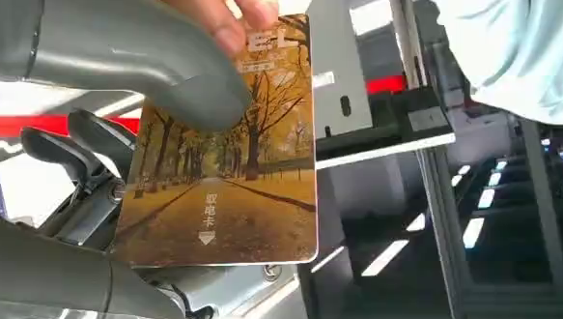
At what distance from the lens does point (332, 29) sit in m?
1.009

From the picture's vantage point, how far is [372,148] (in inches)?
37.14

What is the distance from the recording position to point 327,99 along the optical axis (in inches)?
39.33

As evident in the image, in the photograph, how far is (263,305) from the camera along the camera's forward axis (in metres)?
3.441

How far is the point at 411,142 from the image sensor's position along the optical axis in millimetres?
914
